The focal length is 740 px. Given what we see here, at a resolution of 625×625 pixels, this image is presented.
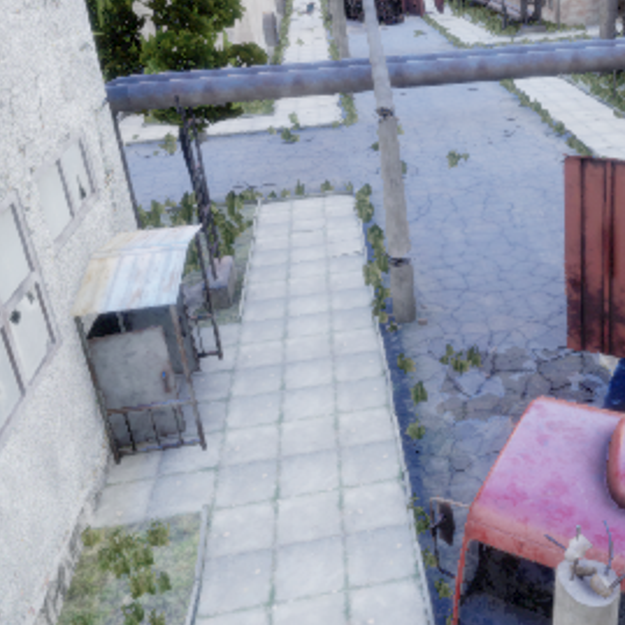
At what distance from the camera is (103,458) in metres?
13.6

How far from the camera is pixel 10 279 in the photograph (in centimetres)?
1732

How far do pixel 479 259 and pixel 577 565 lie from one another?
15173mm

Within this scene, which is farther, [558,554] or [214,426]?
[214,426]

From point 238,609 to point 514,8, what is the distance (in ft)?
183

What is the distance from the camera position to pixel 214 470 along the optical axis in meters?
13.4

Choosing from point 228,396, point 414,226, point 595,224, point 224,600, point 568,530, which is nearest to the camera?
point 568,530

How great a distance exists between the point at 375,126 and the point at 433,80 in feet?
53.2

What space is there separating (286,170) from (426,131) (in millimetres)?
6734

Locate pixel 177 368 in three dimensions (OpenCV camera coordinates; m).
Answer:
(-2.53, 1.03, 16.05)

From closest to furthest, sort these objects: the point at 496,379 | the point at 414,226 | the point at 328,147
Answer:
1. the point at 496,379
2. the point at 414,226
3. the point at 328,147

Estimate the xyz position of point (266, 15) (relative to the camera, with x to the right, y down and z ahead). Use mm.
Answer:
(-2552, -17673, 43753)

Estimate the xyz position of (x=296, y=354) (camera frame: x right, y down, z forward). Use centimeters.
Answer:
(-21, 81, 1628)

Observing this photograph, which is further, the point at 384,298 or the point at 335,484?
the point at 384,298

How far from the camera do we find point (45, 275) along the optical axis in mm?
11833

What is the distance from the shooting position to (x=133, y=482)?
13.5 m

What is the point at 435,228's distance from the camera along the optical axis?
2121 cm

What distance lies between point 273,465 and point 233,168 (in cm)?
1742

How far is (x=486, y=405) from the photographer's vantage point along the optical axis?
13672 mm

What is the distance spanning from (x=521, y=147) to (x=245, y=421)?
694 inches

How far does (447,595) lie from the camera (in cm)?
1022

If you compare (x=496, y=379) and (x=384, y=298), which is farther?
(x=384, y=298)

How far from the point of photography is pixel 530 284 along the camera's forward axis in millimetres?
17459
